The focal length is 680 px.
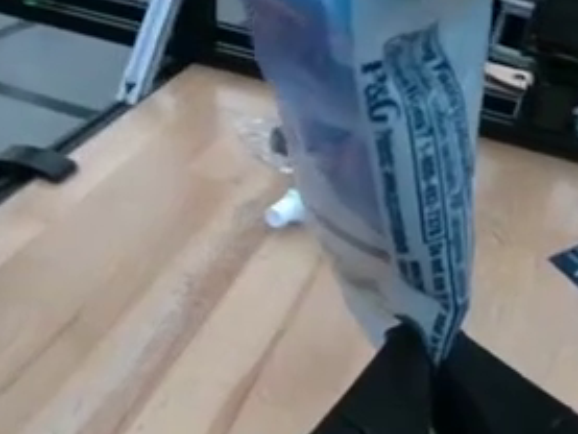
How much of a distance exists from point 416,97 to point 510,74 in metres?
0.673

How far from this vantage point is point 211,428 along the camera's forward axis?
1.160ft

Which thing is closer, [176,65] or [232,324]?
[232,324]

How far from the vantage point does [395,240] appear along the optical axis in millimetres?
87

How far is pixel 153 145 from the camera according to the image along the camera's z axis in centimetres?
58.0

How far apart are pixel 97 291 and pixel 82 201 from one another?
0.099 meters

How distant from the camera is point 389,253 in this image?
0.293 feet

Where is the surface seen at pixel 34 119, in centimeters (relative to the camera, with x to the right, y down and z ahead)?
(-81.9, -31.3, 229.1)

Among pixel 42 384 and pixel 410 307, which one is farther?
pixel 42 384

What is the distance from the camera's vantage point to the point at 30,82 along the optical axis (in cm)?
250.0

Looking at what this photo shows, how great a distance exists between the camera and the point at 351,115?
0.074m

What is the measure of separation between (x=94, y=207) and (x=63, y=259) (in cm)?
6.0

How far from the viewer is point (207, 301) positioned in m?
0.432

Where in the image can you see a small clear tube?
(366, 132)

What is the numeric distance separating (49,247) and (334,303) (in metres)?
0.194

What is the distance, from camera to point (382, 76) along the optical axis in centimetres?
6.9

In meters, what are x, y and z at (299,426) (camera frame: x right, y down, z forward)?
(0.006, 0.112, 0.357)

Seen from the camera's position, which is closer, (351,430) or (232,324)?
(351,430)
